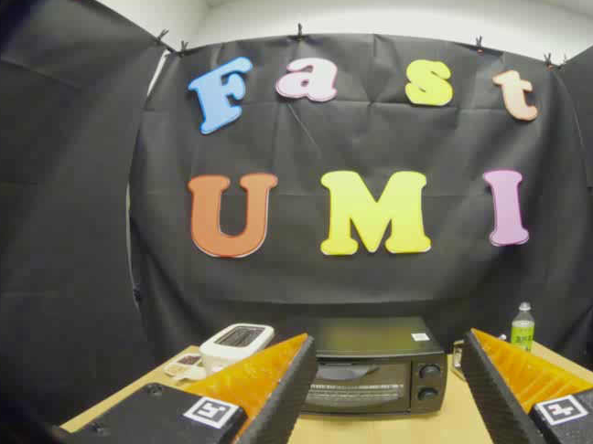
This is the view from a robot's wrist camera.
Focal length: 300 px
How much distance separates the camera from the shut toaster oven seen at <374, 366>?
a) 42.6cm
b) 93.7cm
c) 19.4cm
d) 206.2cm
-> a) 42.6cm
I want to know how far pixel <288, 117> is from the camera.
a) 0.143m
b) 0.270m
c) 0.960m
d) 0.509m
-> c) 0.960m
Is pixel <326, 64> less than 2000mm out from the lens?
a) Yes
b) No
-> a) Yes
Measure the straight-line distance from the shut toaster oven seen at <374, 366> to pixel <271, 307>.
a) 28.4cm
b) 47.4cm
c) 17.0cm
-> b) 47.4cm
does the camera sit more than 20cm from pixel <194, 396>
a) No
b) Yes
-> a) No
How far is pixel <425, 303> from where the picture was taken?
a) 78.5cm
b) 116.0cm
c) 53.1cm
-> a) 78.5cm
